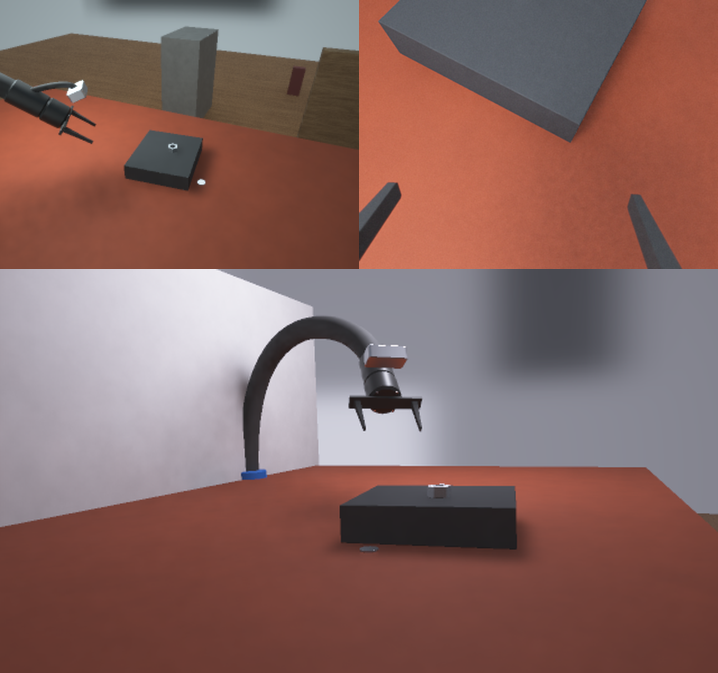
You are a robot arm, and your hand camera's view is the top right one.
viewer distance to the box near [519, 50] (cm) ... 22.5
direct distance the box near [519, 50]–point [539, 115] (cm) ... 5.8
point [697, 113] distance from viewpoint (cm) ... 26.3
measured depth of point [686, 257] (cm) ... 21.5
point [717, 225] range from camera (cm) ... 22.5
